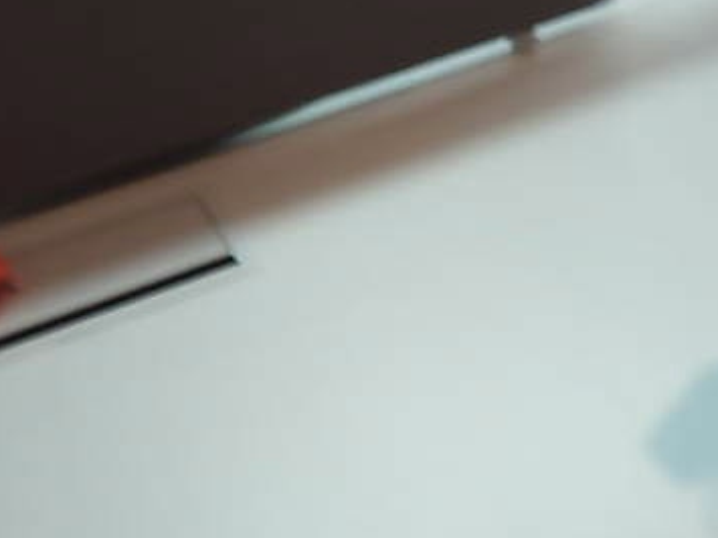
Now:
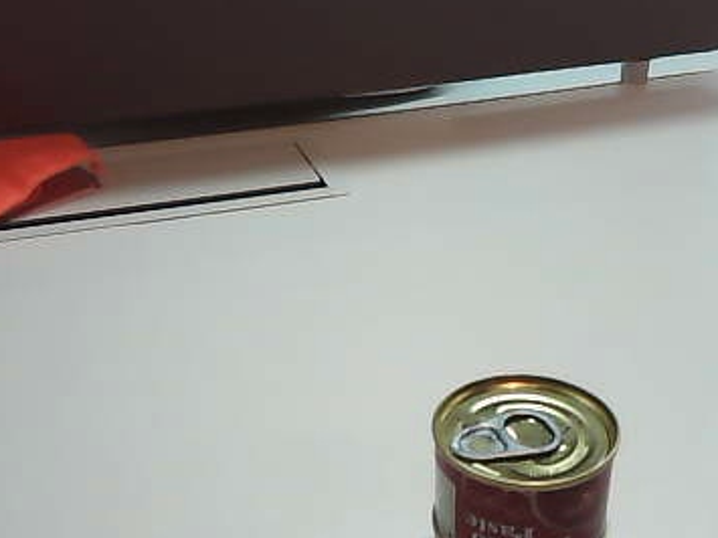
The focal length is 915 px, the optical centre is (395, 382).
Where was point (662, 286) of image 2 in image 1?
[556, 366]
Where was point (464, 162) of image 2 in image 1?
[364, 204]
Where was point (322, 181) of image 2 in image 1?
[228, 252]
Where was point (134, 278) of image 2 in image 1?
[74, 421]
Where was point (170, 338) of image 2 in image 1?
[122, 501]
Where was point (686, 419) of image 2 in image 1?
out of view
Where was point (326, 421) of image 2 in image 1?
out of view
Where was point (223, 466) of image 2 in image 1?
out of view
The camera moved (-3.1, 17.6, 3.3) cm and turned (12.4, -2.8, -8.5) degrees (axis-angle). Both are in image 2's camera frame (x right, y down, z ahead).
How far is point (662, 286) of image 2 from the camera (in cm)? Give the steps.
Match in image 1: (556, 366)
Lens distortion: small
Corrected for the turn = (556, 366) rotated by (-12.4, 2.8, 8.5) degrees = (592, 595)
Parallax in y = 595 - 286 = 309 px
Pixels from centre = 595 - 382 = 213 px
Depth = (focal length × move down - pixels from centre × move ahead) / parallax = (915 × 17.6 - 213 × 3.3) / 309 = (16104 - 702.9) / 309 = 15401.1 / 309 = 49.8 cm
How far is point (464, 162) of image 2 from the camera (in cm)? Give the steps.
Match in image 1: (364, 204)
Lens distortion: small
Corrected for the turn = (364, 204) rotated by (-12.4, 2.8, 8.5) degrees = (421, 404)
Parallax in y = 404 - 162 = 242 px
Pixels from centre = 404 - 382 = 22 px
Depth = (focal length × move down - pixels from centre × move ahead) / parallax = (915 × 17.6 - 22 × 3.3) / 242 = (16104 - 72.6) / 242 = 16031.4 / 242 = 66.2 cm
